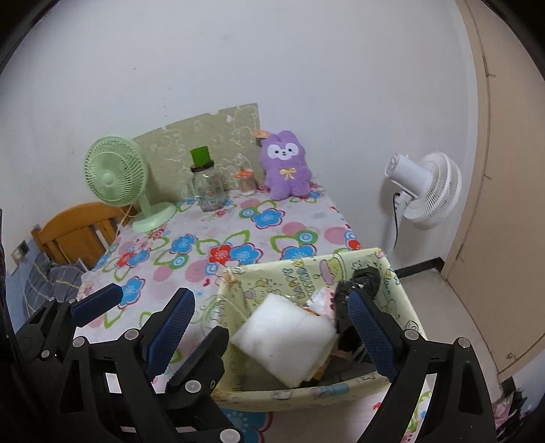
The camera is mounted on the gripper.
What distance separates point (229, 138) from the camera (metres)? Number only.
0.632
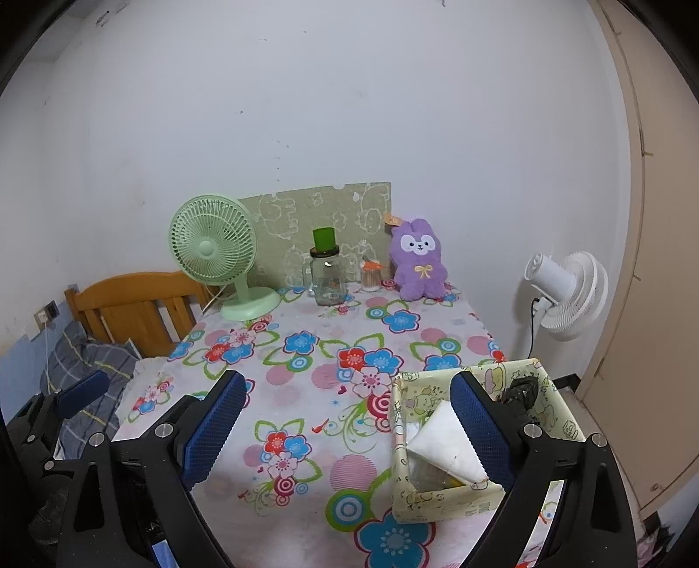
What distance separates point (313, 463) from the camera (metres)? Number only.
0.299
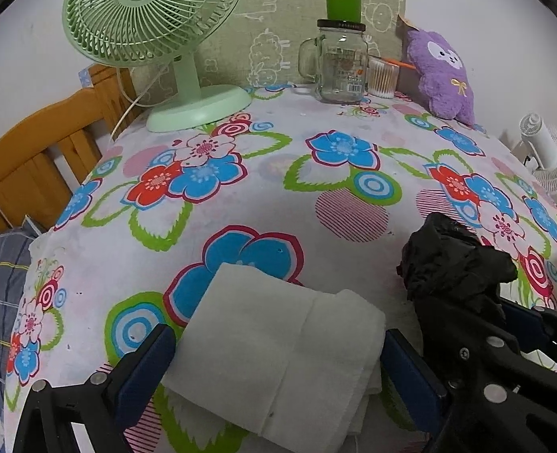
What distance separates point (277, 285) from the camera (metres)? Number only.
0.111
